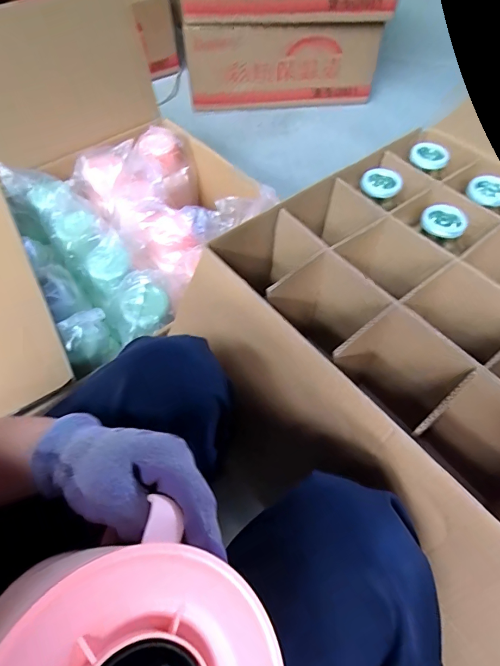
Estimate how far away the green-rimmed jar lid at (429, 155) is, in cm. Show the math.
Edge pixels: (408, 157), (450, 157)
Actual span ≈ 6.7 cm
Span in pixels = 450 - 408 = 42 px
Focal length ≈ 400 px
Distance = focal length × actual span / span in pixels = 400 × 6.7 / 42 = 63.8 cm
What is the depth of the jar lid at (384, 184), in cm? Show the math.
Edge pixels: (359, 183), (403, 183)
Actual span ≈ 6.7 cm
Span in pixels = 403 - 359 = 44 px
Distance = focal length × actual span / span in pixels = 400 × 6.7 / 44 = 60.9 cm
